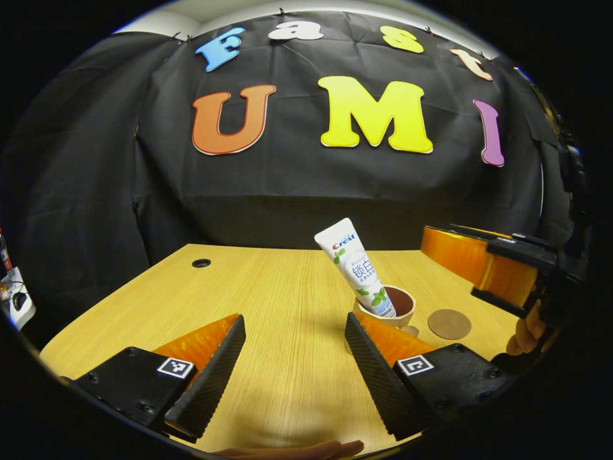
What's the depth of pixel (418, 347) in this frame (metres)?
It's roughly 0.082 metres from the lens.

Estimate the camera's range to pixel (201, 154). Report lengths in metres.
Pixel (201, 154) sits about 0.533 metres away.

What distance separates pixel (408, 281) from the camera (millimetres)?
391 millimetres, roughly.

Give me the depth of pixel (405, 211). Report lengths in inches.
About 21.2 inches.

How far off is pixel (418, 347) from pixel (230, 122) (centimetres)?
Around 69.7 centimetres.

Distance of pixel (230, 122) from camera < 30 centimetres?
no

